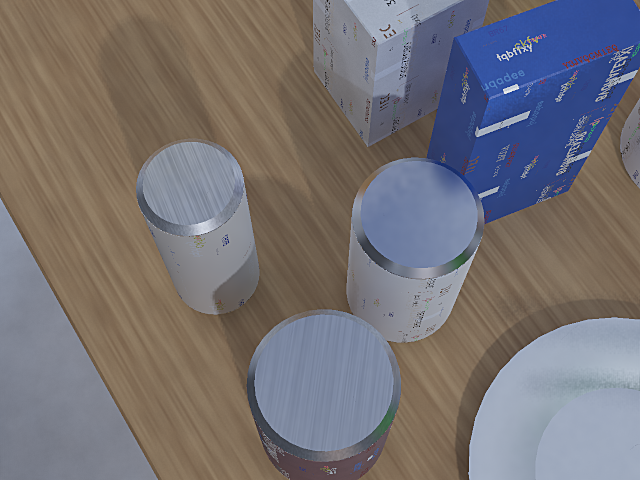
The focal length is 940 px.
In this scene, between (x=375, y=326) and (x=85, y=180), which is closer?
(x=375, y=326)

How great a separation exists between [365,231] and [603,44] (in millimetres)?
143

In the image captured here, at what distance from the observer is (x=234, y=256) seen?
0.497m

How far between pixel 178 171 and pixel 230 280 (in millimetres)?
86

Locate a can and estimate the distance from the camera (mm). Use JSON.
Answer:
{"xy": [411, 246], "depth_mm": 457}

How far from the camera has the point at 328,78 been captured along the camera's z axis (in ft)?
2.015

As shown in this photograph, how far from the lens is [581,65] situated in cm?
43.6

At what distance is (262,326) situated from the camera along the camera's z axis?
56.9cm

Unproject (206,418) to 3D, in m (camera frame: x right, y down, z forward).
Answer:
(-0.066, 0.104, 0.548)

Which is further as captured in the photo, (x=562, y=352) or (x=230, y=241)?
(x=562, y=352)

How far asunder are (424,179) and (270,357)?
0.118 metres

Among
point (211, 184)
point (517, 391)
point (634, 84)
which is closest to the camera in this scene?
point (211, 184)

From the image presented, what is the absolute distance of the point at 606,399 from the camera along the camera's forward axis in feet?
1.796

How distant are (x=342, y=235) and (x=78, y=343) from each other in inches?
35.54

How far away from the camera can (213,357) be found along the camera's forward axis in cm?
56.1

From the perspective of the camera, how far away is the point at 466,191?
1.535 ft

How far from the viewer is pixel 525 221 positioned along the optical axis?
594mm

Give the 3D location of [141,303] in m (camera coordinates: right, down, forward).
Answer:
(-0.110, 0.039, 0.574)
